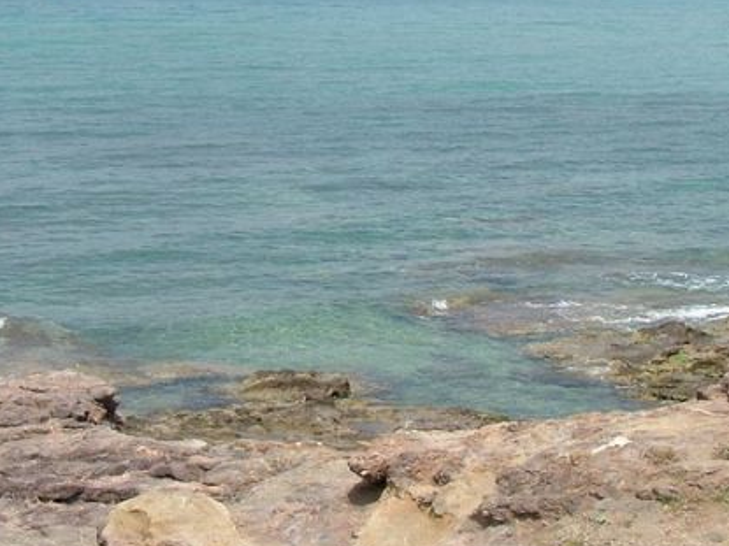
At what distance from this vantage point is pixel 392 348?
26239mm

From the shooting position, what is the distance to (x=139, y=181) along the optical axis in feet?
126

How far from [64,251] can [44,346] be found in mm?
5846

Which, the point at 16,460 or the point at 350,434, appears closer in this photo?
the point at 16,460

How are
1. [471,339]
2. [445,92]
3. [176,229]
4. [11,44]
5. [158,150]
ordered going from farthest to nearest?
[11,44] → [445,92] → [158,150] → [176,229] → [471,339]

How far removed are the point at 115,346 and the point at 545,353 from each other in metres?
7.64

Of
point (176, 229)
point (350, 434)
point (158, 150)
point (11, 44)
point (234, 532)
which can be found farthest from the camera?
point (11, 44)

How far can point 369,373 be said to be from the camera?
25121 mm

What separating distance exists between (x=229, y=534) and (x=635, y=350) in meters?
12.4

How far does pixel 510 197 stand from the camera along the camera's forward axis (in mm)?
37908

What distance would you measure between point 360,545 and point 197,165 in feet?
84.8

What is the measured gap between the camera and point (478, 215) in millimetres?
35913

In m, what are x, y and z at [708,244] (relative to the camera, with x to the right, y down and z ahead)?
(7.94, -0.65, 33.68)

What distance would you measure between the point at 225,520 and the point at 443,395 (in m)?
8.97

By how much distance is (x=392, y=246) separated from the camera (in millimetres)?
32726

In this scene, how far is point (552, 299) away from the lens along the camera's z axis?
2887cm

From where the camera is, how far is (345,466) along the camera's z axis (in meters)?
17.9

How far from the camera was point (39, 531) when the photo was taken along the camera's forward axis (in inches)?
635

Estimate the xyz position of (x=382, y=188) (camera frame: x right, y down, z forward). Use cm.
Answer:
(47, -224, 3861)

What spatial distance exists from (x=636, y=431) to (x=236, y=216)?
2004cm

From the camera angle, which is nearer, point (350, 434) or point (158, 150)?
point (350, 434)

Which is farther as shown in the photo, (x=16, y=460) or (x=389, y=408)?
(x=389, y=408)

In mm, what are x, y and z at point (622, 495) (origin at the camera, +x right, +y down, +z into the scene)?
(2653, 2290, 15085)
